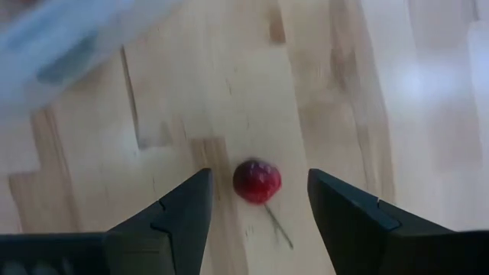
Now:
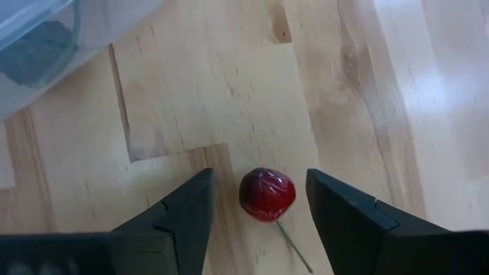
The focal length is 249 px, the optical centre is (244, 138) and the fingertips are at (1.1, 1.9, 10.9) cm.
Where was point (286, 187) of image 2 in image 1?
[273, 175]
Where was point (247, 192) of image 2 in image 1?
[240, 180]
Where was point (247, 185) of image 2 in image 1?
[240, 174]
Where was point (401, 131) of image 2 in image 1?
[380, 127]
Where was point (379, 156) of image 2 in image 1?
[358, 150]
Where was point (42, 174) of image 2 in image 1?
[63, 159]
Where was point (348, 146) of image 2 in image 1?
[332, 140]
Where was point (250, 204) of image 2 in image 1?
[243, 190]
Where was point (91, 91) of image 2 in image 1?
[104, 86]
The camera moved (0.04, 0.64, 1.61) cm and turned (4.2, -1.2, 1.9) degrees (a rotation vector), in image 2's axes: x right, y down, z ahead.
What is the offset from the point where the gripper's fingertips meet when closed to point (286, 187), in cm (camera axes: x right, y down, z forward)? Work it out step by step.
Match in image 1: (273, 175)
Lens distortion: small
Without the rotation = (273, 175) rotated by (-4.2, 1.2, -1.9) degrees = (280, 193)
Disparity in x = 280 − 286 = -6 px, too small to triangulate
Depth ≈ 10.7 cm
Right of the camera = (x − centre x) × depth ÷ focal length = (286 − 244) × 10.7 ÷ 249 = 1.8 cm
Down from the camera = (y − centre y) × depth ÷ focal length = (187 − 138) × 10.7 ÷ 249 = 2.1 cm
Offset = (right, down, depth) − fingertips = (1.8, 2.1, 10.7) − (1.1, 1.9, 10.9) = (0.7, 0.2, -0.2) cm
Would closing now pinch that exact spot? yes
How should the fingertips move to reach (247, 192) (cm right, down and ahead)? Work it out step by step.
Match in image 1: (240, 180)
Lens distortion: small
Without the rotation = (240, 180) rotated by (-4.2, 1.2, -1.9) degrees = (247, 199)
Disparity in y = 199 − 192 = 7 px, too small to triangulate
Depth ≈ 10.8 cm
Right of the camera = (x − centre x) × depth ÷ focal length = (247 − 244) × 10.8 ÷ 249 = 0.1 cm
Down from the camera = (y − centre y) × depth ÷ focal length = (192 − 138) × 10.8 ÷ 249 = 2.3 cm
Offset = (right, down, depth) − fingertips = (0.1, 2.3, 10.8) − (1.1, 1.9, 10.9) = (-1.0, 0.4, -0.1) cm
Would closing now pinch that exact spot? yes
